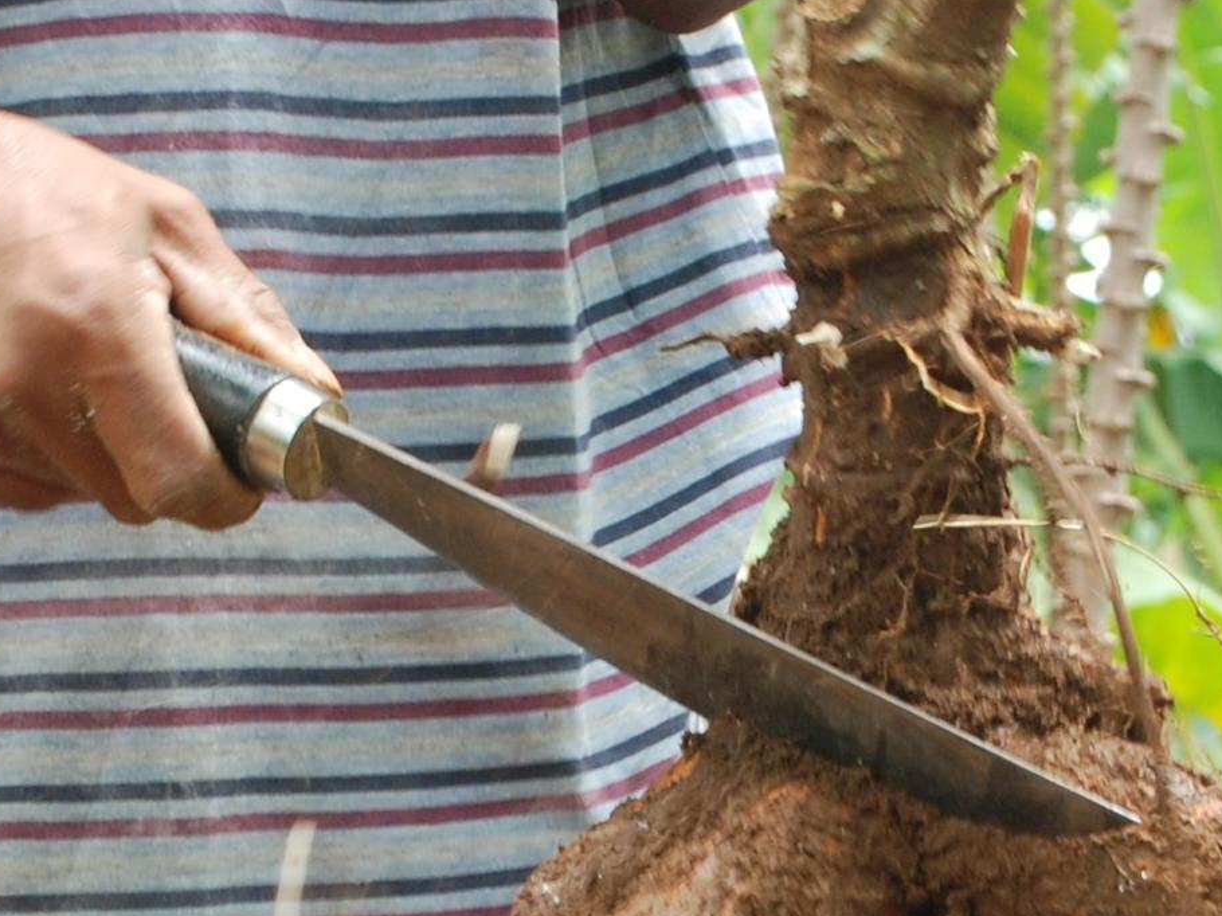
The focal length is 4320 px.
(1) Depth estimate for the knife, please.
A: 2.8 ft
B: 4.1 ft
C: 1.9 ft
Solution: B
